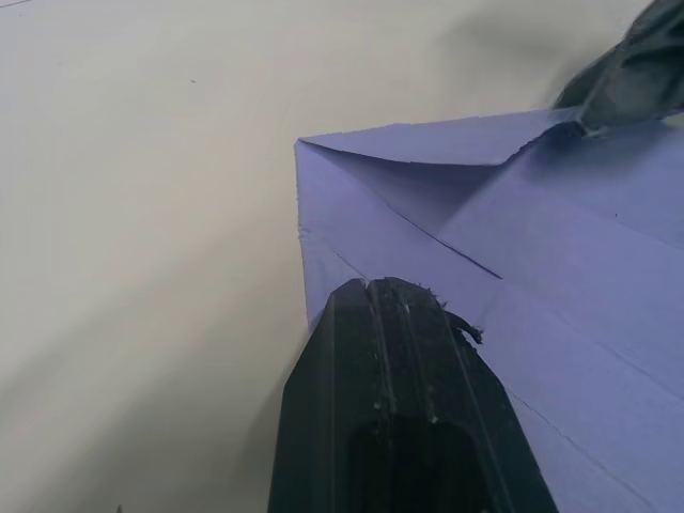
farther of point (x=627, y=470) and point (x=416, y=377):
Point (x=627, y=470).
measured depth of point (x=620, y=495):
7.9 centimetres.
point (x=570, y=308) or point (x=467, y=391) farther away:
Point (x=570, y=308).
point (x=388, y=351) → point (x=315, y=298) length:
4.5 centimetres.
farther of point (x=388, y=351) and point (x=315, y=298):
Point (x=315, y=298).
